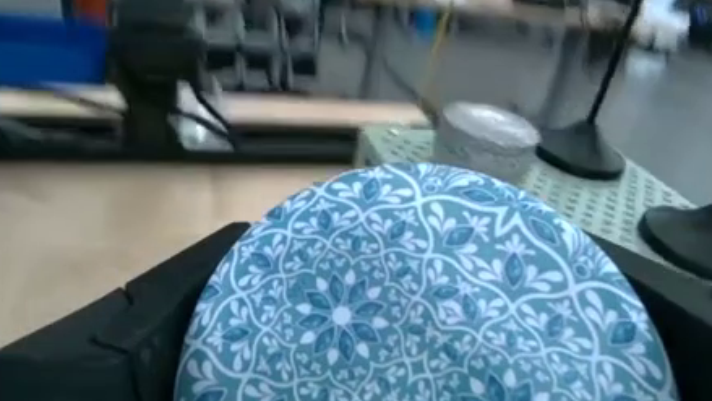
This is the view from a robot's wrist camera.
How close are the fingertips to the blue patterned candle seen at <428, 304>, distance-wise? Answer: Approx. 42 mm
